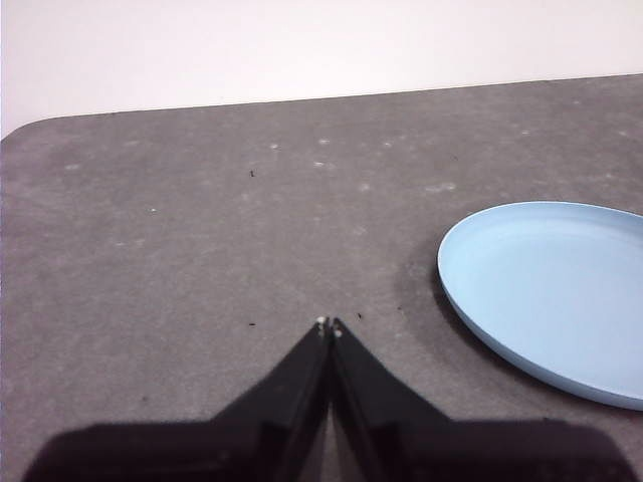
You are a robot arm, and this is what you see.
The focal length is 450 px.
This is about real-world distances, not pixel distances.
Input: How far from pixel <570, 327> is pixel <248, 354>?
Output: approx. 20.2 cm
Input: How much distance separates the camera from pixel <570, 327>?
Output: approx. 28.9 cm
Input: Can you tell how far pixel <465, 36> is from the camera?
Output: approx. 73.7 cm
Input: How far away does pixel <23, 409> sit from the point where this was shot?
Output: approx. 25.3 cm
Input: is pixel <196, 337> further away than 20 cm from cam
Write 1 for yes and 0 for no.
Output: 1
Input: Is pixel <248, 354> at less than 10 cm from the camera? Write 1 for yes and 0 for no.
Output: 0
